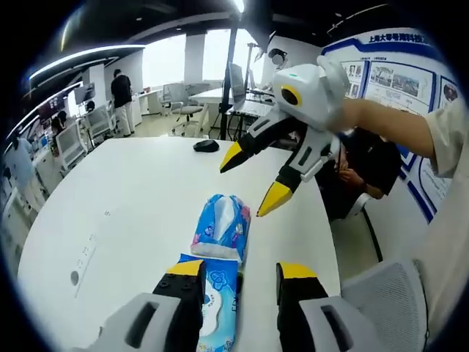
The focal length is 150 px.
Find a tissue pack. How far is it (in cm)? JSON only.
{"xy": [222, 227], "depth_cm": 26.6}
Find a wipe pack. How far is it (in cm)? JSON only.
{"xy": [216, 301], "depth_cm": 17.9}
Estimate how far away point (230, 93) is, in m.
0.74
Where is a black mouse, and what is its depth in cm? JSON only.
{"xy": [206, 145], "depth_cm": 55.5}
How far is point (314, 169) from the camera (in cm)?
16.1
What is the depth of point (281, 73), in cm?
12.3
